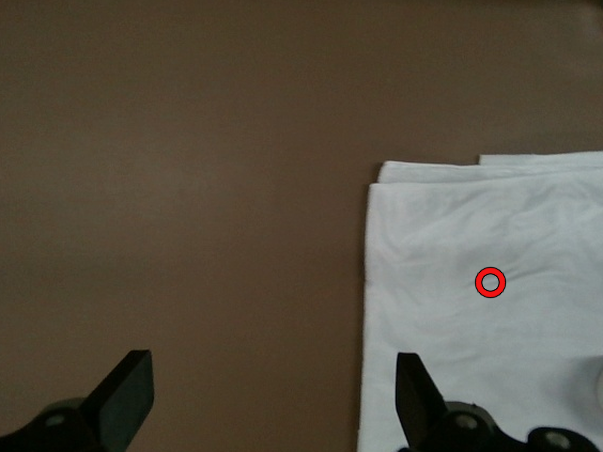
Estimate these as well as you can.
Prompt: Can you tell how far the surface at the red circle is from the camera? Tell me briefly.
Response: Close to 490mm.

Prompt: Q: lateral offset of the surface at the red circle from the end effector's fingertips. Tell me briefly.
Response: Looks like 235mm to the right.

